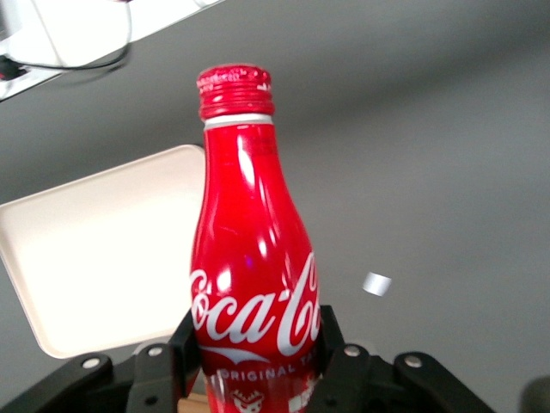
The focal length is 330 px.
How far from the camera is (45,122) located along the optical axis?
1.598 ft

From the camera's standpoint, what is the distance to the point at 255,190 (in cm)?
11.3

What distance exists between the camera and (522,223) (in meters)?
0.43

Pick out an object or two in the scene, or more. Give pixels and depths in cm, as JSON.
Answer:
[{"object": "bottle", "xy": [249, 267], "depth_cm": 10.8}]

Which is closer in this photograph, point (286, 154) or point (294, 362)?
point (294, 362)

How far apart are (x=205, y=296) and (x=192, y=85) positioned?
0.41m

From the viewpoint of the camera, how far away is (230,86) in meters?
0.11

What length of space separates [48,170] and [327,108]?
0.43 meters

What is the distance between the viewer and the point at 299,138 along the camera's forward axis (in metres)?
0.45

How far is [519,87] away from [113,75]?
538 mm

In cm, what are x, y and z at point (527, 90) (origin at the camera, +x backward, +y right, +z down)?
(-41.0, 31.0, -14.5)

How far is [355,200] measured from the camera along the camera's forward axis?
45.4 cm

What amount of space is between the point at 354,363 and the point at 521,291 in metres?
0.47

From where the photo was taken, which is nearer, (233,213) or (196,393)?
(233,213)

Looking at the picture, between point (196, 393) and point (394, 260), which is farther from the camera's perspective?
point (196, 393)

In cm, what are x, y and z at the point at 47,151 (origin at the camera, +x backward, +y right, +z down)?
(-49.3, -34.8, -8.3)

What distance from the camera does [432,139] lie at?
0.43m

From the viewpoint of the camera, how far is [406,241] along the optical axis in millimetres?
454
